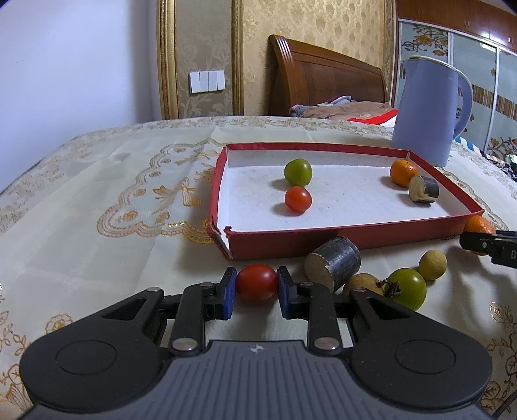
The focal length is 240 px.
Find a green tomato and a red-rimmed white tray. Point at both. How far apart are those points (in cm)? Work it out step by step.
Green tomato: pixel (297, 171), depth ≈ 27.9 cm
Red-rimmed white tray: pixel (358, 203), depth ≈ 26.7 cm
Difference in the image plane ≈ 8.1 cm
Depth difference = 27.9 - 26.7 = 1.2 cm
Distance = √(difference in the image plane² + depth difference²) = √(8.1² + 1.2²) = 8.2 cm
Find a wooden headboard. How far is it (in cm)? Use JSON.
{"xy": [313, 75], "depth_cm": 125.4}
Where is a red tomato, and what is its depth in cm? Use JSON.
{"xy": [257, 282], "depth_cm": 13.4}
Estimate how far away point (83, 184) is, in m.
0.305
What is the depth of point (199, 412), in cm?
3.7
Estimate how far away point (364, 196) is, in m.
0.279
